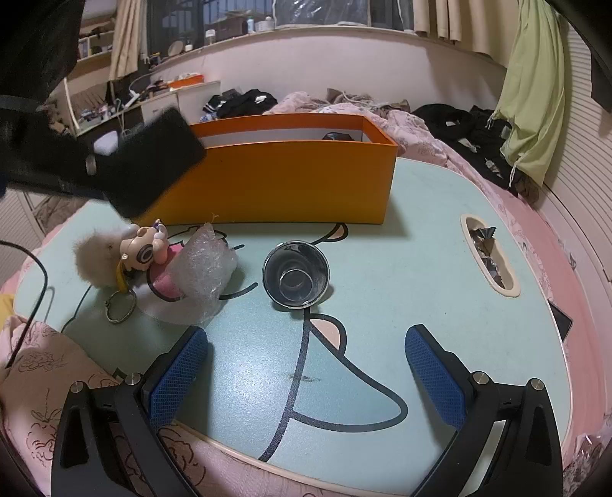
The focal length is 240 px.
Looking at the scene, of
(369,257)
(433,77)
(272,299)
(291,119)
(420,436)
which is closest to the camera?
(420,436)

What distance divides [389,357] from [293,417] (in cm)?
5.8

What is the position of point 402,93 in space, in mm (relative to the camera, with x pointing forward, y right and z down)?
(991, 509, -832)

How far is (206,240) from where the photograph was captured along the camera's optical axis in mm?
130

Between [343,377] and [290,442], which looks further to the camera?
[343,377]

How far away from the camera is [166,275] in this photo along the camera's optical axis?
147mm

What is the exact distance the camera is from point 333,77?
1.052 metres

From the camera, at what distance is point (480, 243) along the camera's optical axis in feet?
0.583

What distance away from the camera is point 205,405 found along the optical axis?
0.090m

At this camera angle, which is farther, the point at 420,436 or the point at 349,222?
the point at 349,222

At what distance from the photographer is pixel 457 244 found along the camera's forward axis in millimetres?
175

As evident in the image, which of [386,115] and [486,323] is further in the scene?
[386,115]

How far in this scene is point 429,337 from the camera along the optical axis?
0.090 metres

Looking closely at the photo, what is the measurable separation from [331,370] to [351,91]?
1358mm

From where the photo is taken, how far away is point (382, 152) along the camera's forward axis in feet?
0.497

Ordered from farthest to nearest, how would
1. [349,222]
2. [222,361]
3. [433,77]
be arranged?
1. [433,77]
2. [349,222]
3. [222,361]

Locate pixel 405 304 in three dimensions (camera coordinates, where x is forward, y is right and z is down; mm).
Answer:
(134, 61, 34)

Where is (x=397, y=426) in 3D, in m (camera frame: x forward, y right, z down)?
(0.081, 0.043, 0.082)

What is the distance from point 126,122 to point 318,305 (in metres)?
1.982

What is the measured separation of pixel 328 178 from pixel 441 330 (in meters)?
0.128

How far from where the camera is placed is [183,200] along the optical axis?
0.179m

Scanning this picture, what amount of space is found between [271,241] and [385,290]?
0.091m
